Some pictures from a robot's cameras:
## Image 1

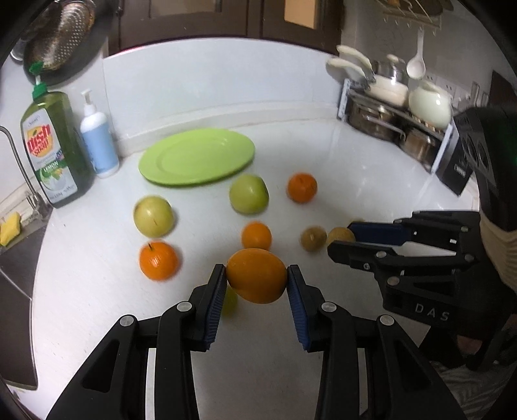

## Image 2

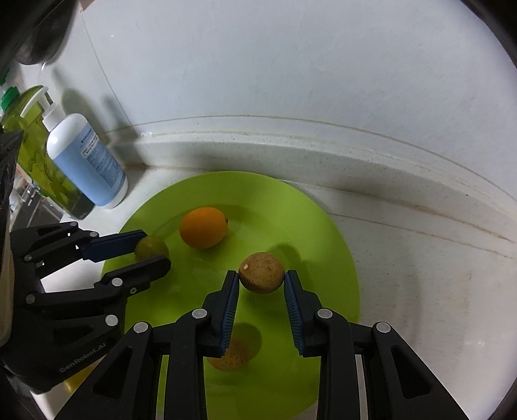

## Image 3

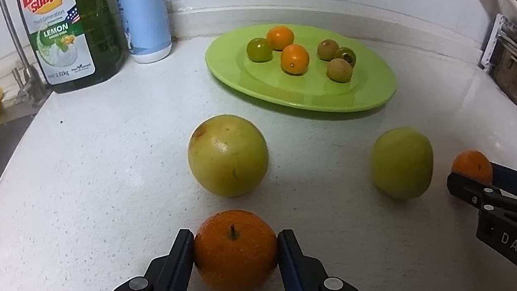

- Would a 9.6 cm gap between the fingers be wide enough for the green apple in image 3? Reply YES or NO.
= YES
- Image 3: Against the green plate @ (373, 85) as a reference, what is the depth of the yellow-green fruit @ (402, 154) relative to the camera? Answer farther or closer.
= closer
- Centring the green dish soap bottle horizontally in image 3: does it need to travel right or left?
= right
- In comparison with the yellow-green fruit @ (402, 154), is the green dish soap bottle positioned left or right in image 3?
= left
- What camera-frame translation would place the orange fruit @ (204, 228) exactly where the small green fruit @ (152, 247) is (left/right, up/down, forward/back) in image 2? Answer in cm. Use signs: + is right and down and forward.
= [-4.3, 1.5, -0.5]
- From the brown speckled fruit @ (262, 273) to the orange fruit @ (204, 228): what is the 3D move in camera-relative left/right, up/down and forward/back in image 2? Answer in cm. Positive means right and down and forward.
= [-4.3, -2.5, 3.0]
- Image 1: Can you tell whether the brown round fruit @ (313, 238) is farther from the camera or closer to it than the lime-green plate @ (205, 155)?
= closer
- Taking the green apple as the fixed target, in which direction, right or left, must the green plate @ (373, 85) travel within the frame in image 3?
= left
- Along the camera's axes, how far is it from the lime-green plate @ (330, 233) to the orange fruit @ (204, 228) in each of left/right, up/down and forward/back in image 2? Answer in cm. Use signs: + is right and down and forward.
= [-9.3, -0.4, 0.2]
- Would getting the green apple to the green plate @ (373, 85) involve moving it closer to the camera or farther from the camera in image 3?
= farther
